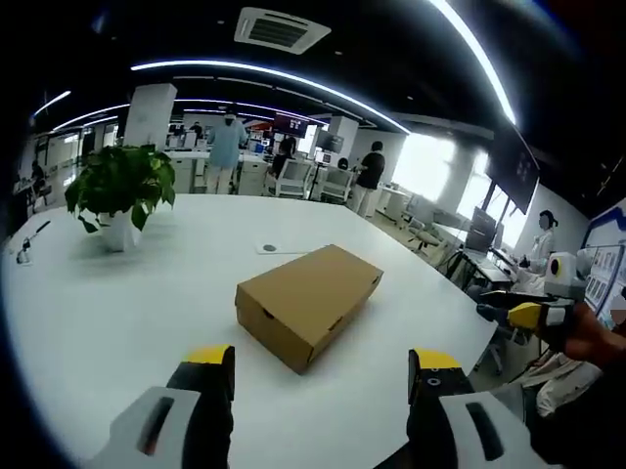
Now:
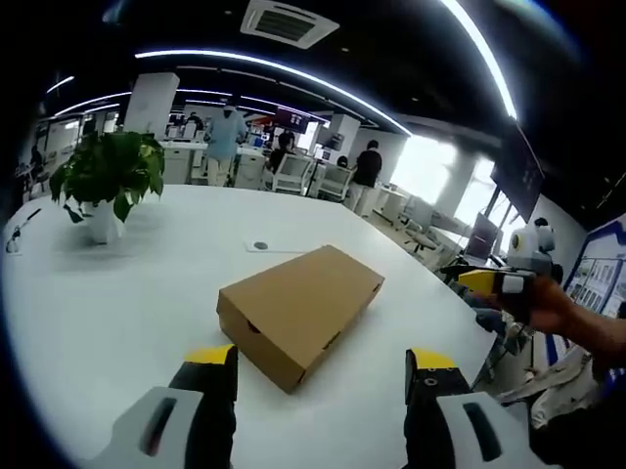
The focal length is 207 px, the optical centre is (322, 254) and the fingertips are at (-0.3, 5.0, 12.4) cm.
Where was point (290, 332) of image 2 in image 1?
[299, 317]
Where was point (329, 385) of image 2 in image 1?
[335, 366]
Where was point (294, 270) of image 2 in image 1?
[302, 267]
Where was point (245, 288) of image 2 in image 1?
[261, 282]
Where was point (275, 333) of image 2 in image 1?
[287, 318]
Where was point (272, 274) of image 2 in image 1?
[282, 270]
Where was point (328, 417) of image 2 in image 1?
[334, 395]
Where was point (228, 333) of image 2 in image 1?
[243, 323]
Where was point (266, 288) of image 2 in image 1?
[278, 282]
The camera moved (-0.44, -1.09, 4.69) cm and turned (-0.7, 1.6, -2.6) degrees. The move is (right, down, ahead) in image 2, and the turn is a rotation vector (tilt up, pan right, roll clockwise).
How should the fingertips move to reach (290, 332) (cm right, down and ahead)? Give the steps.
Same point in image 1: (299, 317)
Lens distortion: too large to triangulate
Depth by eye ≈ 23.7 cm
Right of the camera ≈ -3.9 cm
Down from the camera ≈ 9.5 cm
Offset = (right, down, depth) − fingertips = (-3.9, 9.5, 23.7) − (-0.3, 5.0, 12.4) = (-3.6, 4.5, 11.3) cm
If I closed now, would that point be between the fingertips? no
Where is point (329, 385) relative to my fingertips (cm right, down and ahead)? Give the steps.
Same point in image 1: (335, 366)
Lens distortion: too large to triangulate
Depth by eye ≈ 27.3 cm
Right of the camera ≈ 1.1 cm
Down from the camera ≈ 20.2 cm
Offset = (right, down, depth) − fingertips = (1.1, 20.2, 27.3) − (-0.3, 5.0, 12.4) = (1.4, 15.2, 14.9) cm
If I closed now, would that point be between the fingertips? no
